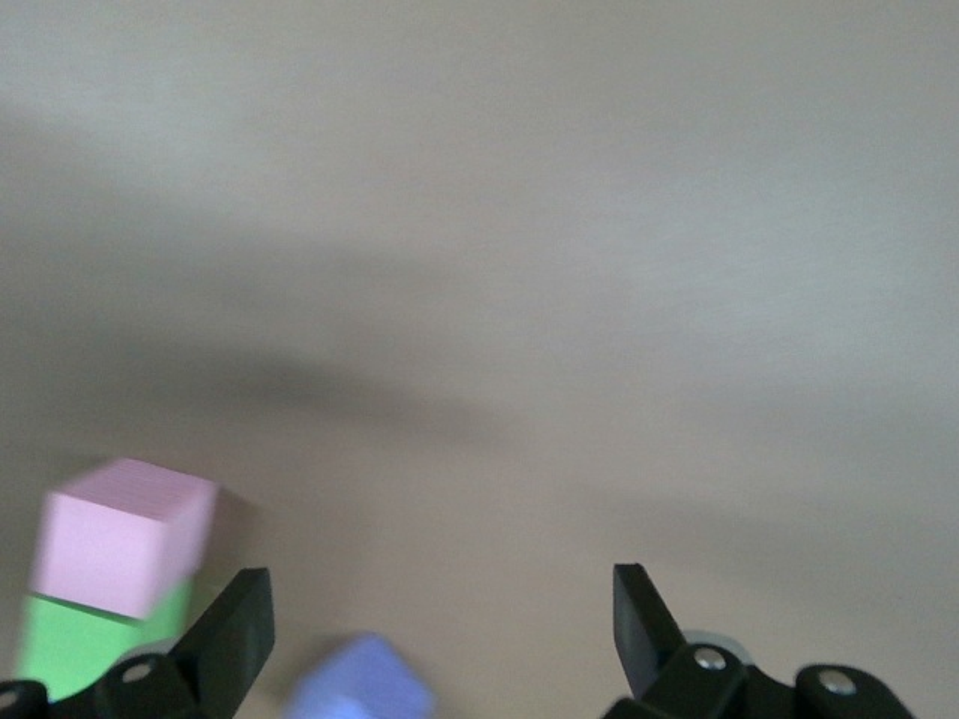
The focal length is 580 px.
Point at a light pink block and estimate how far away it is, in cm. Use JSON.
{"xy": [125, 531], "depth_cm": 29.6}
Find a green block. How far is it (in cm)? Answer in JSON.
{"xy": [71, 643], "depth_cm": 30.2}
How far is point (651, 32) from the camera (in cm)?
31.1
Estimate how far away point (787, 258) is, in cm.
32.8
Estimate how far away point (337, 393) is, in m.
0.35
